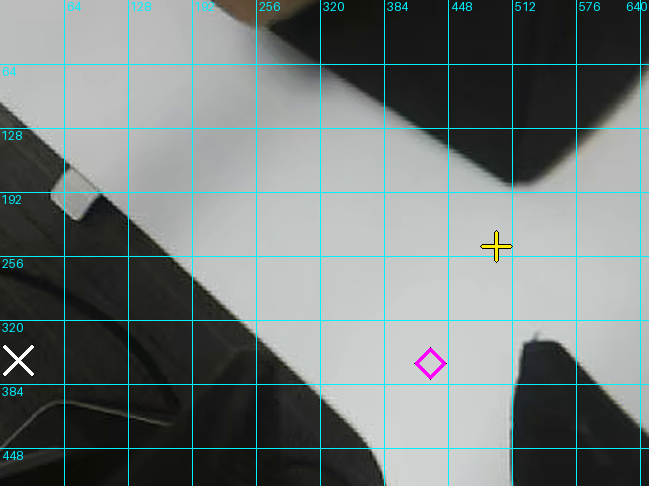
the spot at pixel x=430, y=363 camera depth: 35 cm
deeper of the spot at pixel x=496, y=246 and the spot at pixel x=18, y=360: The spot at pixel x=18, y=360
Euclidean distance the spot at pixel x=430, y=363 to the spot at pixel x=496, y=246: 6 cm
